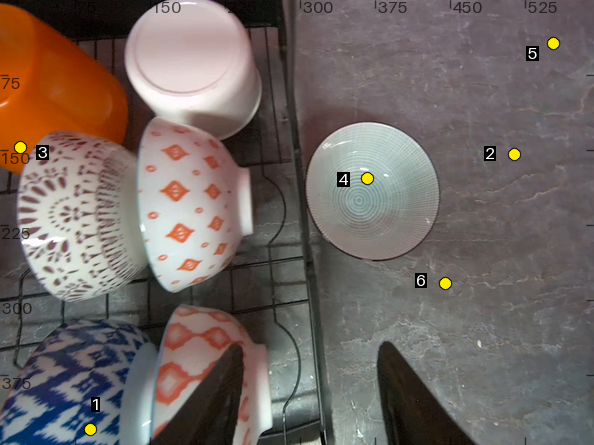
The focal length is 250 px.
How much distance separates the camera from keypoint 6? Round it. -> The depth is 0.25 meters.
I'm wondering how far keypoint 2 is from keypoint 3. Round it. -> Close to 0.46 meters.
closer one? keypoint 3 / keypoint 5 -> I'd say keypoint 3.
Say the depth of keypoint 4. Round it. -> 0.24 meters or so.
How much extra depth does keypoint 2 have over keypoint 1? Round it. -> 0.14 meters farther.
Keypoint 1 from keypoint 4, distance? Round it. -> I'd say 0.25 meters.
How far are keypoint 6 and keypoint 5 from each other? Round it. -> Straight line: 0.32 meters.
